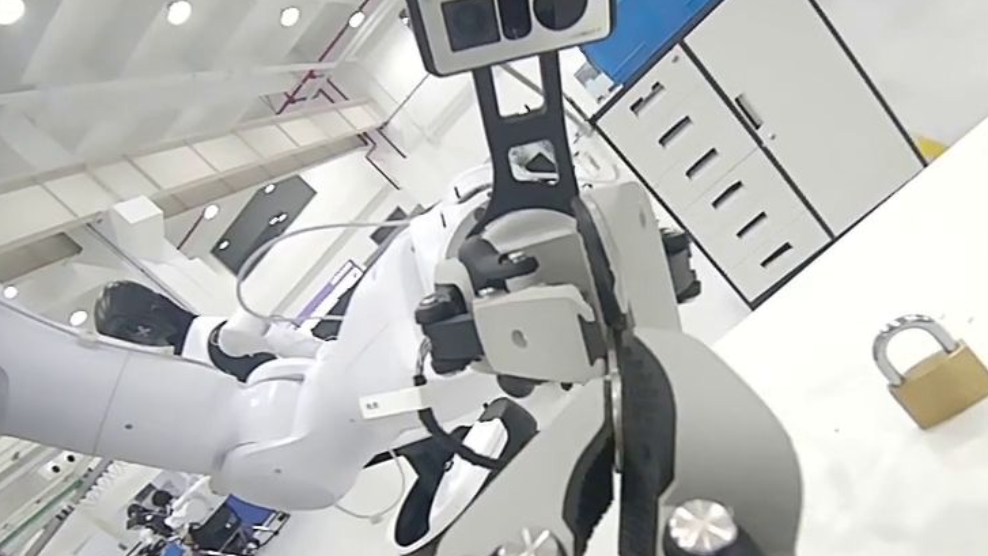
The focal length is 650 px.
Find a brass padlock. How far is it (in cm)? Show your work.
Location: (950, 379)
Edge pixels: (895, 396), (961, 342)
Size in the image = sqrt((961 - 895)**2 + (396 - 342)**2) = 85 px
True size ~ 4.0 cm
Distance = focal length * true size / size in the image = 650 * 4.0 / 85 = 30.6 cm
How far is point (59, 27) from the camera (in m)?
3.563
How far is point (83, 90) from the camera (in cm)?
395.1
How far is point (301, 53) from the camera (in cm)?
567.9
